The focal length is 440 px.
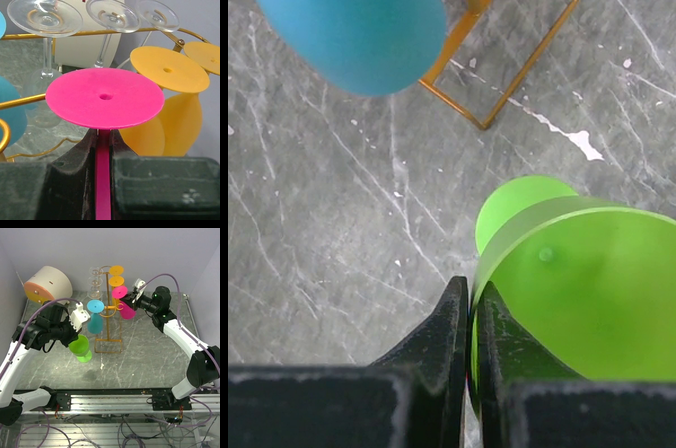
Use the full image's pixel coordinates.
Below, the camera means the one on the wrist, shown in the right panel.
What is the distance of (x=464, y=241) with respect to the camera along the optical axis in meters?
0.430

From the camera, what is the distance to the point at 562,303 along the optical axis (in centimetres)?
18.4

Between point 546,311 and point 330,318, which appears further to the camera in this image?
point 330,318

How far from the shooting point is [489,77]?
41.7 cm

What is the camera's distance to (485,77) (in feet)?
1.370

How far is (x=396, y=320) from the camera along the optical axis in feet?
1.468

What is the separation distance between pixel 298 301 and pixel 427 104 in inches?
9.44

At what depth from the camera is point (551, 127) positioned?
0.410 metres

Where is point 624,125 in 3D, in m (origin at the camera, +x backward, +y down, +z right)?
(-0.399, -0.090, 0.159)

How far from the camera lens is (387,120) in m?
0.436

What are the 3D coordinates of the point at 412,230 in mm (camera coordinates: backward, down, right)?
(-439, 7, -38)

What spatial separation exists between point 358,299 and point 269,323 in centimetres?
10.2

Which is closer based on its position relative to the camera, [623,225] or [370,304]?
[623,225]

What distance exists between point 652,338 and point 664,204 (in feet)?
0.915

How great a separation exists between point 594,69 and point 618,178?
4.02 inches

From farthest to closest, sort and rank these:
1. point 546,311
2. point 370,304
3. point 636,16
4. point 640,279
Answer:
point 370,304 → point 636,16 → point 546,311 → point 640,279

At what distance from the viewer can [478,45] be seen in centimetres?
41.7
